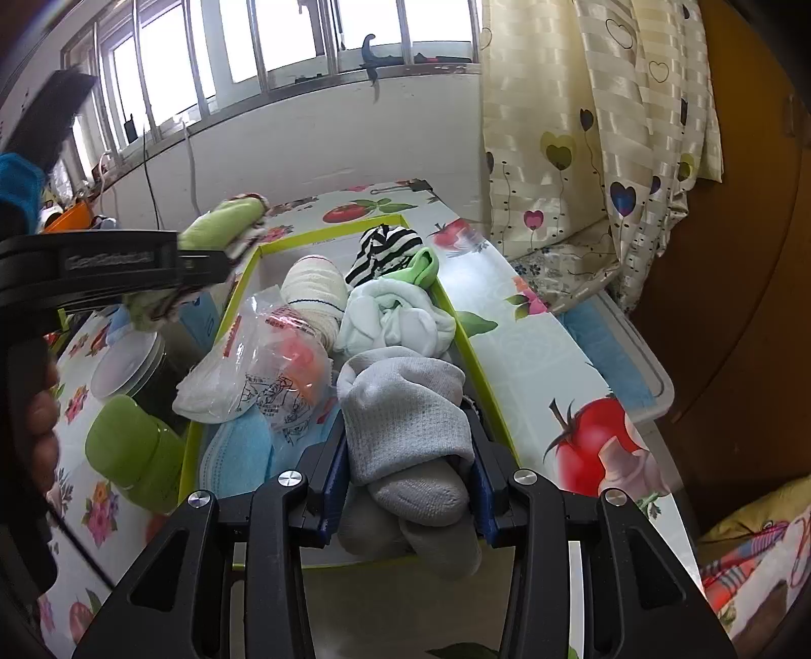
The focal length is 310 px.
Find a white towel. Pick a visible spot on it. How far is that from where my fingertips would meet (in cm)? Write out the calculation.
Where the fingertips would meet: at (405, 426), depth ≈ 12.9 cm
White towel: at (386, 312), depth ≈ 16.3 cm
Ahead = object depth - fingertip depth = 16.3 - 12.9 = 3.4 cm
Right of the fingertips ≈ -1.0 cm
Down from the fingertips ≈ -5.1 cm
Straight-line distance = √(ahead² + right² + down²) = √(3.4² + (-1.0)² + (-5.1)²) = 6.2 cm
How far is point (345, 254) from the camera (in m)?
0.295
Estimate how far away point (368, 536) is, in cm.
8.4
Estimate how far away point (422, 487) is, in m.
0.080
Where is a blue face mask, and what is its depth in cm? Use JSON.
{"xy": [234, 463], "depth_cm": 12.4}
